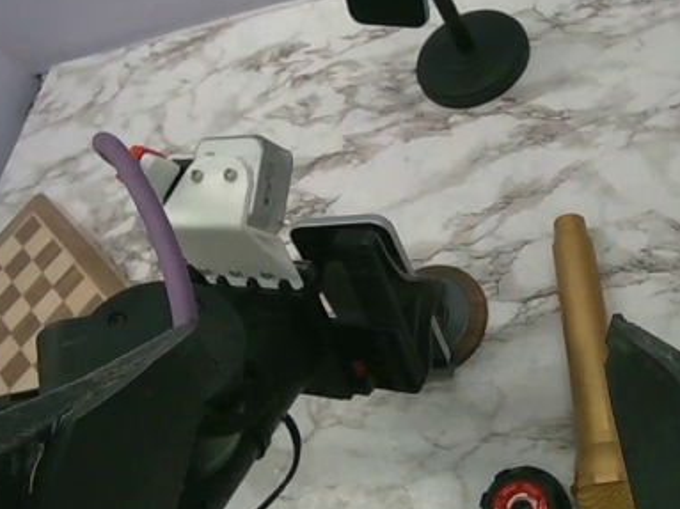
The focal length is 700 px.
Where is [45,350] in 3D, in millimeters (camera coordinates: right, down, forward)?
(-99, 32, 250)

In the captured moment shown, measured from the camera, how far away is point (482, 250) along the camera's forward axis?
0.566m

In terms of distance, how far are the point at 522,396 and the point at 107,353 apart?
1.091 feet

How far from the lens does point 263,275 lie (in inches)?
13.70

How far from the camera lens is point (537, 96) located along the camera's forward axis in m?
0.613

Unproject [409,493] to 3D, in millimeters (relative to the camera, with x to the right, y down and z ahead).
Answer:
(51, 174, 504)

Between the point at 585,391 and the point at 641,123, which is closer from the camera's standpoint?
the point at 585,391

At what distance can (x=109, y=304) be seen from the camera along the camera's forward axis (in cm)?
26.1

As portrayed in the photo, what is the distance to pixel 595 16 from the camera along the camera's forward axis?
62.4cm

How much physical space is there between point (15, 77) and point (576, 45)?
80.2cm

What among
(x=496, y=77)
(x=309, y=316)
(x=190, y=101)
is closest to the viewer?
(x=309, y=316)

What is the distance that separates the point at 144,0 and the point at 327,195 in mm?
419

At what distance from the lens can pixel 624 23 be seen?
1.985ft

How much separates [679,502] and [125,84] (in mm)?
924

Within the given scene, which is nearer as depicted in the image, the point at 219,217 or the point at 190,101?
the point at 219,217

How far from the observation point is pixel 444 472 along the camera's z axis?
0.498 metres

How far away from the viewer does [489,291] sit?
0.546 metres

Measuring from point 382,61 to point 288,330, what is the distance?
0.453 metres

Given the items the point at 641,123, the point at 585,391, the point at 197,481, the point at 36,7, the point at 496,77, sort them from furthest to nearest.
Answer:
the point at 36,7, the point at 496,77, the point at 641,123, the point at 585,391, the point at 197,481

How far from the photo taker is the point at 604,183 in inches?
21.31

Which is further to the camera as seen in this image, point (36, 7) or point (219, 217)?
point (36, 7)

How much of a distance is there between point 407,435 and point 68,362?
32.9 centimetres

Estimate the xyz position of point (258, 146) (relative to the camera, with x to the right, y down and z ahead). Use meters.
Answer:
(-0.036, -0.048, 0.318)
